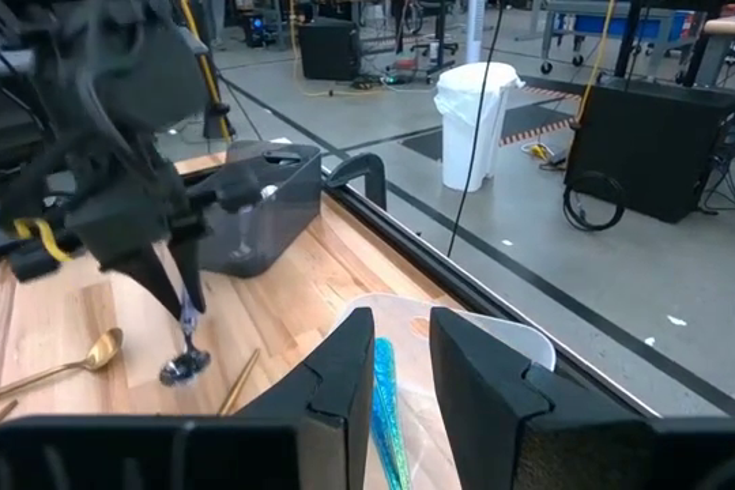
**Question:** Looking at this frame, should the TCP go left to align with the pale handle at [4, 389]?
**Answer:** Yes.

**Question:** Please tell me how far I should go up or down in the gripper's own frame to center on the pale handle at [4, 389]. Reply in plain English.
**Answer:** The gripper's vertical error to the pale handle at [4, 389], expressed in its own frame, is 7.1 in down.

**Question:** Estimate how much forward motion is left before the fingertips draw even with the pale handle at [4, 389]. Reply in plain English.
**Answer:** Moving straight along its axis, the tool tip reaches the level of the pale handle at [4, 389] after 7.8 in.

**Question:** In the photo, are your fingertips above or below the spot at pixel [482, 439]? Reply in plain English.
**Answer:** In the photo, the fingertips are above the spot at pixel [482, 439].

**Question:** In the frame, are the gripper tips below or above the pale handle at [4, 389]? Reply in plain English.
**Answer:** In the frame, the gripper tips are above the pale handle at [4, 389].

